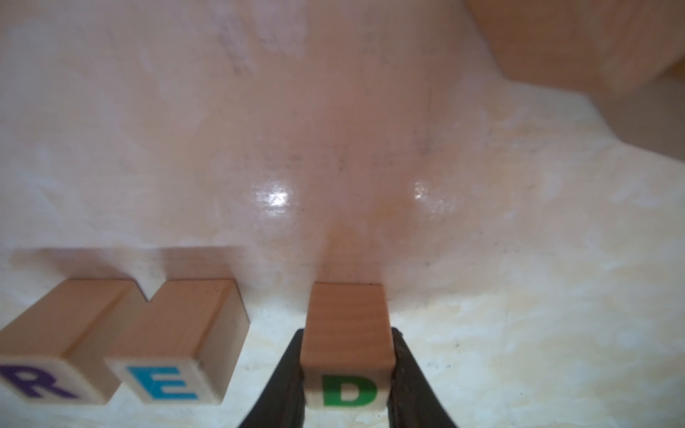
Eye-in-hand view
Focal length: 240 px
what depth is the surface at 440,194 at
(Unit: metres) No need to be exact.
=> 0.08 m
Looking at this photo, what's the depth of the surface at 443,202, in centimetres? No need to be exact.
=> 8 cm
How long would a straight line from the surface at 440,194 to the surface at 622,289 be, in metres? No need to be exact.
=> 0.09 m
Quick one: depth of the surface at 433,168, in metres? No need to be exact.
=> 0.07 m
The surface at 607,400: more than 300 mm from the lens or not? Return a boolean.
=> false
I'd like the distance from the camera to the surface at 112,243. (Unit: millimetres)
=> 90 mm
